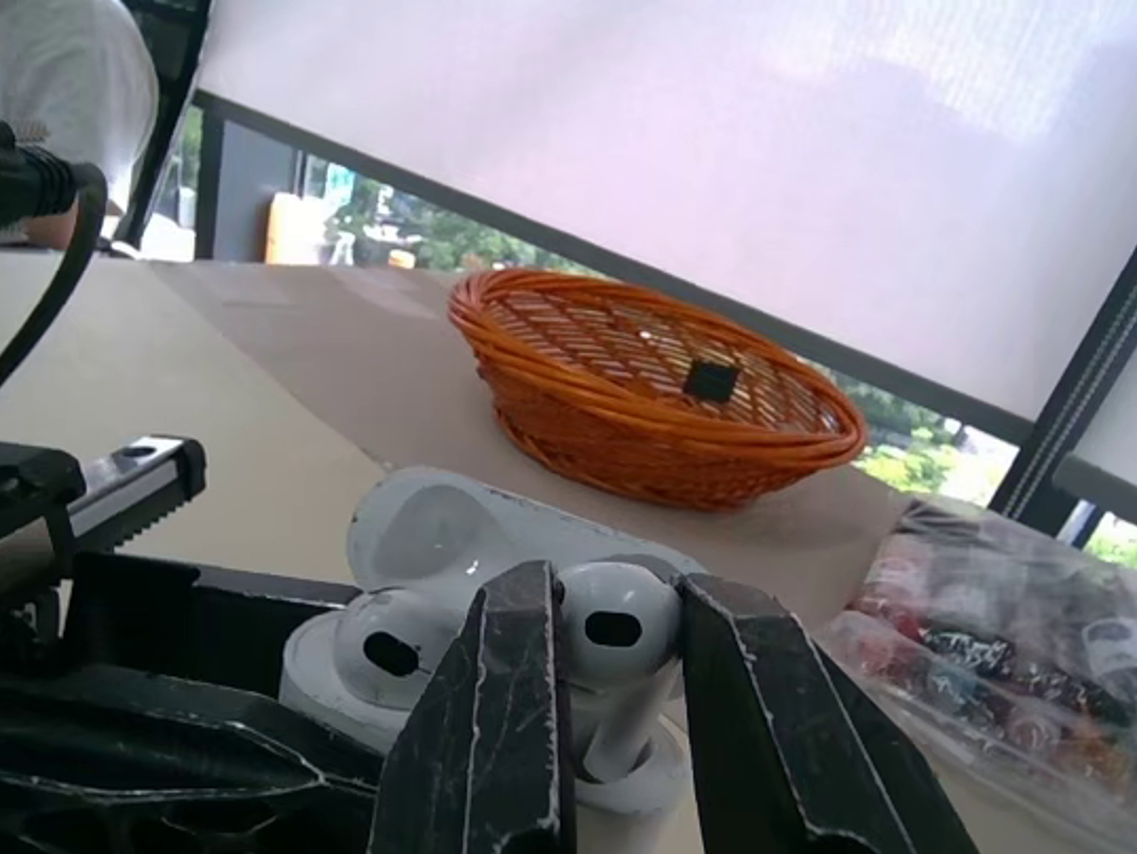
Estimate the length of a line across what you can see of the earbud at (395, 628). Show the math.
True size ≈ 1.5 cm
Edge pixels: (361, 695), (415, 592)
Size in pixels = sqrt((415 - 361)^2 + (695 - 592)^2) = 116 px
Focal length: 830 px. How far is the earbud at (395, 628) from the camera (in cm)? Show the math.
Depth = focal length * true size / size in pixels = 830 * 1.5 / 116 = 10.7 cm
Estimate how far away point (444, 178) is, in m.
1.073
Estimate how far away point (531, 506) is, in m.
0.122
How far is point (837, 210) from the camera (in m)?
0.797
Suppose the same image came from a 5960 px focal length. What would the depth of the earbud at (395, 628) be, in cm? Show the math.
Depth = focal length * true size / size in pixels = 5960 * 1.5 / 116 = 77.1 cm
